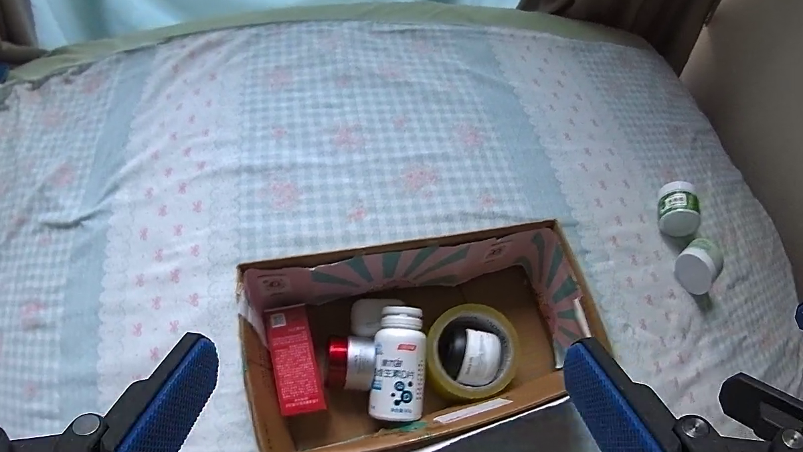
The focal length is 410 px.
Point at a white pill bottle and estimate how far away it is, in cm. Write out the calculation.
Position in the image: (397, 371)
Edge pixels: (374, 363), (424, 366)
Apparent size = √((424 − 374)² + (366 − 363)²) = 50 px
Real size ≈ 4.6 cm
Distance from the camera = focal length × real size ÷ apparent size = 410 × 4.6 ÷ 50 = 37.7 cm
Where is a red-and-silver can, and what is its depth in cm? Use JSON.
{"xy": [349, 363], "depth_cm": 35.1}
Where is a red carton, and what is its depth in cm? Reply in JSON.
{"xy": [296, 358], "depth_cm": 35.7}
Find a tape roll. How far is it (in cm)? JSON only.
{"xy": [473, 351], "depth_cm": 36.8}
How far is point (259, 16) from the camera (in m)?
0.66
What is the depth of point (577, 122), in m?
0.61
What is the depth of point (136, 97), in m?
0.55
